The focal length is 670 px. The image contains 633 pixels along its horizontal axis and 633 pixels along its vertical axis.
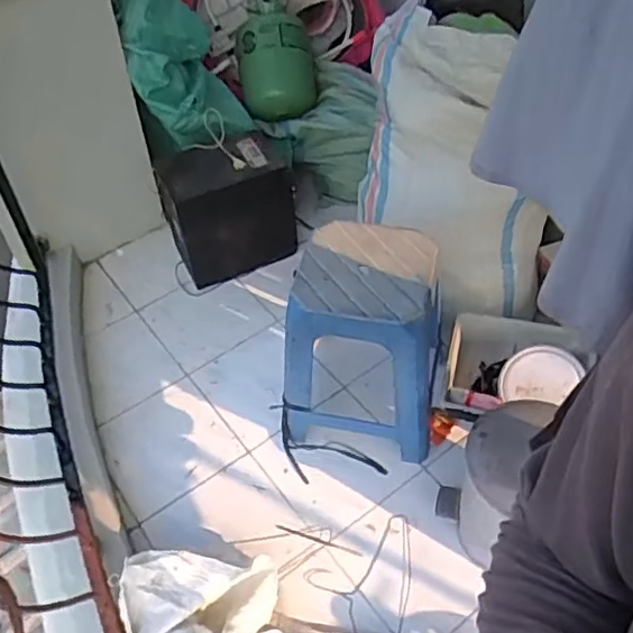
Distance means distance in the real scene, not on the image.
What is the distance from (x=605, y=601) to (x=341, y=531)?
3.899ft

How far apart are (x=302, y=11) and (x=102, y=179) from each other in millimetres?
877

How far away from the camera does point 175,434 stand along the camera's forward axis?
1.646 metres

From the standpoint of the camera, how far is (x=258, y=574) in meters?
1.311

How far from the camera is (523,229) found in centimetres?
167.3

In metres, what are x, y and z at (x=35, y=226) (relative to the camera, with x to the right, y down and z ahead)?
(-0.761, -0.245, 1.806)

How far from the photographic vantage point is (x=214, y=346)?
71.88 inches

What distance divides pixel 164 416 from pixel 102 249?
61.9 cm

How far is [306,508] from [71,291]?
93.8cm

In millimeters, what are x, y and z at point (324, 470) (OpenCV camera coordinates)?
(20, 364, 1574)

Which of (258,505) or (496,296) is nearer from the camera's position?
(258,505)

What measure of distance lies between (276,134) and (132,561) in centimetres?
130.1

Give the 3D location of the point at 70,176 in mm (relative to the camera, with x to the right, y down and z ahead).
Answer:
(-667, -378, 1807)

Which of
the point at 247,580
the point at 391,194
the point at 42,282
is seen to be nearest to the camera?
the point at 247,580

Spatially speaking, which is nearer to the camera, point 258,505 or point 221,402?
point 258,505

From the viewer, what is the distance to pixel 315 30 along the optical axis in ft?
7.294

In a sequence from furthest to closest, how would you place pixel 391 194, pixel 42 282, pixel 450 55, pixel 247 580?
pixel 42 282
pixel 391 194
pixel 450 55
pixel 247 580

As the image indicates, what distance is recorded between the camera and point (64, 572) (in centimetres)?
125.9

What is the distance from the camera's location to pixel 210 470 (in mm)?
1588

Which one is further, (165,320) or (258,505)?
(165,320)

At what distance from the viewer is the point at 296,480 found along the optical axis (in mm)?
1564

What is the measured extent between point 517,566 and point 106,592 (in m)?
1.039

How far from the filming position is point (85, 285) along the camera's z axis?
1.998 meters
